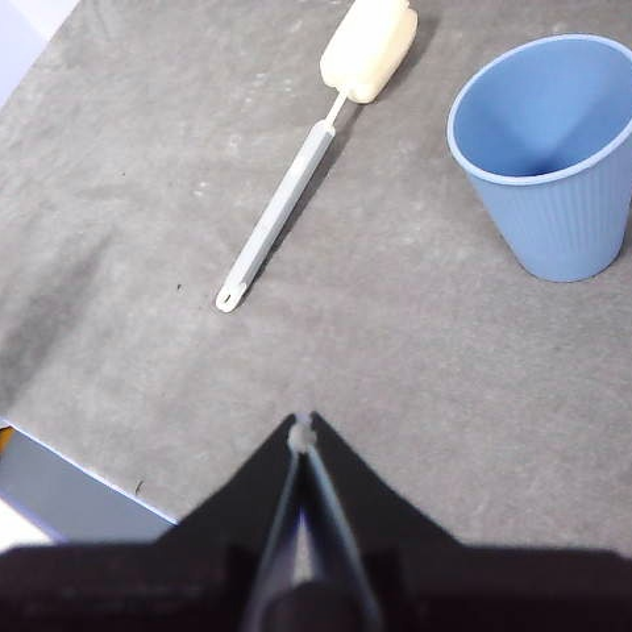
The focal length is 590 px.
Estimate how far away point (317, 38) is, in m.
0.54
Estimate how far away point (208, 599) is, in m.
0.05
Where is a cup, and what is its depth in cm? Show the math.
Location: (547, 121)
Edge pixels: (522, 263), (560, 36)
Apparent size = √((560 − 522)² + (263 − 36)²) = 230 px
True size ≈ 11.2 cm
Depth = focal length × true size / apparent size = 590 × 11.2 / 230 = 28.7 cm
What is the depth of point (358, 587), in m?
0.08
